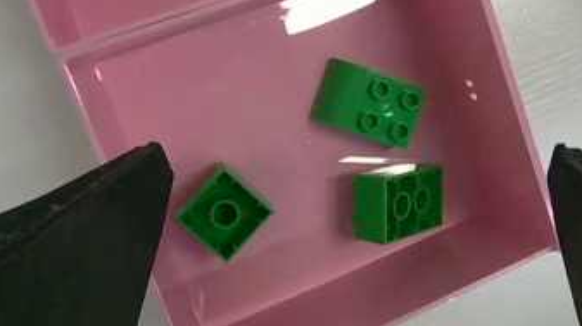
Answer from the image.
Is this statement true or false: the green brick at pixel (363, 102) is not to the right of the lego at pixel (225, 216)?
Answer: false
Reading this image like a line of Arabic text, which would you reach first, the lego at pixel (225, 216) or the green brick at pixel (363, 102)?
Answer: the green brick
